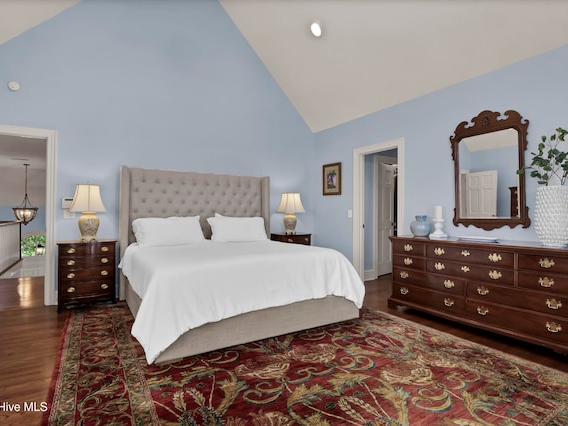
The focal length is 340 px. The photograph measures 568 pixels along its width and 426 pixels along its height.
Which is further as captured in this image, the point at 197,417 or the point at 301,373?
the point at 301,373

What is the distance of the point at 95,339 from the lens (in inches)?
113

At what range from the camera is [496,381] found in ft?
7.27

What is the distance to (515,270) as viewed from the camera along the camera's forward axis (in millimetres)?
2861

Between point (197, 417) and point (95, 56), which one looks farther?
point (95, 56)

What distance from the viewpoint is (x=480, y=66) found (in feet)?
11.6

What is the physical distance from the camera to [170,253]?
3147 mm

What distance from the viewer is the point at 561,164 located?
290 centimetres

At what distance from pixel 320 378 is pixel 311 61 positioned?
4103 mm

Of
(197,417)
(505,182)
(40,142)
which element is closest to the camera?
(197,417)

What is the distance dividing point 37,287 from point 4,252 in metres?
2.41

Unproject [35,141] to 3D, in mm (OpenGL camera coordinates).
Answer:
(-4486, 1290, -6061)

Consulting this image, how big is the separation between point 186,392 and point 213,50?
4570 millimetres

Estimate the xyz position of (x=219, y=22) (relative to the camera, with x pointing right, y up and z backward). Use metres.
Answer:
(-0.95, 2.81, -5.01)

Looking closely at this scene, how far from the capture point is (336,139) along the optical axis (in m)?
5.51

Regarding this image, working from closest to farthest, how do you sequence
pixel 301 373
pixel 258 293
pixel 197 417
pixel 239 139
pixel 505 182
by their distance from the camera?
pixel 197 417 < pixel 301 373 < pixel 258 293 < pixel 505 182 < pixel 239 139

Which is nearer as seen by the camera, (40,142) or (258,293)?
(258,293)

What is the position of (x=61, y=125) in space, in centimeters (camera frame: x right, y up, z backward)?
(-264, 104, -399)

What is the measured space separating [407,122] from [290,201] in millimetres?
2007

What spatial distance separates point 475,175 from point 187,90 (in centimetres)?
381

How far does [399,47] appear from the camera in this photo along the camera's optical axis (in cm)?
383

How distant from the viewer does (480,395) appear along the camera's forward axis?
2.05m

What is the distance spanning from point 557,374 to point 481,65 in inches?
113
